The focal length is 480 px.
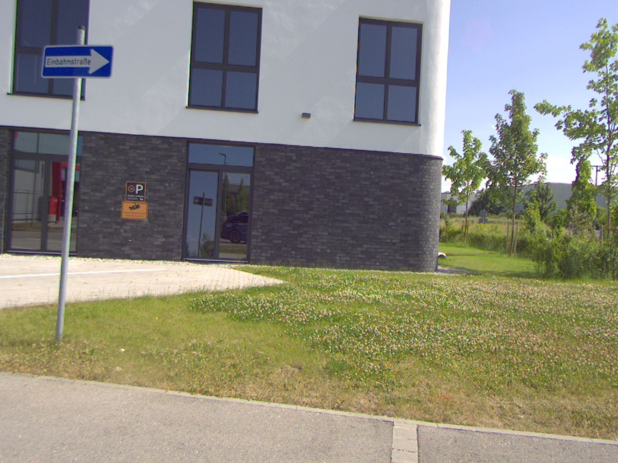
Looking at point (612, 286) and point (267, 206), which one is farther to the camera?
point (267, 206)

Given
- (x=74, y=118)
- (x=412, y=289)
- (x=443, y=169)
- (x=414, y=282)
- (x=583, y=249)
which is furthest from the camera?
(x=443, y=169)

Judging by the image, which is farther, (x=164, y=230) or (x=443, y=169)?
(x=443, y=169)

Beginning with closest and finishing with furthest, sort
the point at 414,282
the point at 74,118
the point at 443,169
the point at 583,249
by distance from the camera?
the point at 414,282 → the point at 74,118 → the point at 583,249 → the point at 443,169

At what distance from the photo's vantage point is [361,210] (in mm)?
12162

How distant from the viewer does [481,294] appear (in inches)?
316

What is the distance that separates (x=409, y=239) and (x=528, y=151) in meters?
11.5

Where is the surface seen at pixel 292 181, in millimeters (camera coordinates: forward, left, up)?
(11856, 411, 1199)

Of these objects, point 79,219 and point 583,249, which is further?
point 583,249

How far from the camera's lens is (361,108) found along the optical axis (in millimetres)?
12465

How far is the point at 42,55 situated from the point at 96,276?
15.1ft

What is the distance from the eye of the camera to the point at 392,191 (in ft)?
40.1

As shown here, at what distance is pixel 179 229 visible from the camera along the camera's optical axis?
11.7 meters

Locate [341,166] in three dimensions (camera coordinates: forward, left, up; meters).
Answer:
(12.00, -0.81, 1.57)

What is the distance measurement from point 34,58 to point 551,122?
1350 centimetres

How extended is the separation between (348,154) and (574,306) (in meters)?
6.31

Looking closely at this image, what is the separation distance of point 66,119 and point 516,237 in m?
19.0

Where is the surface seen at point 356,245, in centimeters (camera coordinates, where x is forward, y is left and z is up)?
(1213, -119, -34)

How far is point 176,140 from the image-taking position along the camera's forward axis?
11.4 metres

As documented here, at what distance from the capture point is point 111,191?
11.2m

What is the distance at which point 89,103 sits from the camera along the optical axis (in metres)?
11.1

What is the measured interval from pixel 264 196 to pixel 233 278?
11.7 ft

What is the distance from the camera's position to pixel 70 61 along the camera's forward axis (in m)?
4.41
